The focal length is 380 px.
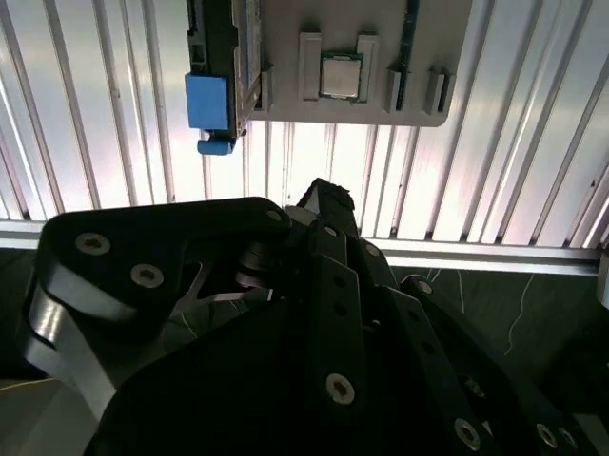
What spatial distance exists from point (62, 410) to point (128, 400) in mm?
2006

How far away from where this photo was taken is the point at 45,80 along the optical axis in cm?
33.4

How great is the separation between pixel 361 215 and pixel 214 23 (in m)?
0.27

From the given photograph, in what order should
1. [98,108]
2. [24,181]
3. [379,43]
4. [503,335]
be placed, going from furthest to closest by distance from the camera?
[503,335] → [24,181] → [98,108] → [379,43]

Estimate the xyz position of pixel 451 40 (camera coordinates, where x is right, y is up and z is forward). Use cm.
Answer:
(12.4, 15.5, 31.2)

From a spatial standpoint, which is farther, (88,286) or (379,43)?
(379,43)

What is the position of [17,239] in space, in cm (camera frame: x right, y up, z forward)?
(-31.7, -1.6, 41.3)

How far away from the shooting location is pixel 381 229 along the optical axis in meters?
0.41

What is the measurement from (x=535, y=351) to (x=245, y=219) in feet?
6.58

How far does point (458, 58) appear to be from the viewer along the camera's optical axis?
0.32 m

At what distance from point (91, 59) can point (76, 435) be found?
172.5 cm

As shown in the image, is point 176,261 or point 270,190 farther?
point 270,190

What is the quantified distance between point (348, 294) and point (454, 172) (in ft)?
1.07

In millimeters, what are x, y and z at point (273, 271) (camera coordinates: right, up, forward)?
(-9, -14, 114)

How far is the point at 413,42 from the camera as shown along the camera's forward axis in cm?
29.2

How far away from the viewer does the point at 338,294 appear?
0.09 metres

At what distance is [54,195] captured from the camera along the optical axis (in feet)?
1.29

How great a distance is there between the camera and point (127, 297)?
6.9cm

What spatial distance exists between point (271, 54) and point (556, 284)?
1644 mm

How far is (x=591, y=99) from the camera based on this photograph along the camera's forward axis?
0.34 meters

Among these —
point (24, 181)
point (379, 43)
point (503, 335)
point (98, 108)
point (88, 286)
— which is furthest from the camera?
point (503, 335)

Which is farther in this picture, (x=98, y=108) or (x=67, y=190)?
(x=67, y=190)

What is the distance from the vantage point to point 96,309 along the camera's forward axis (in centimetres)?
7.0
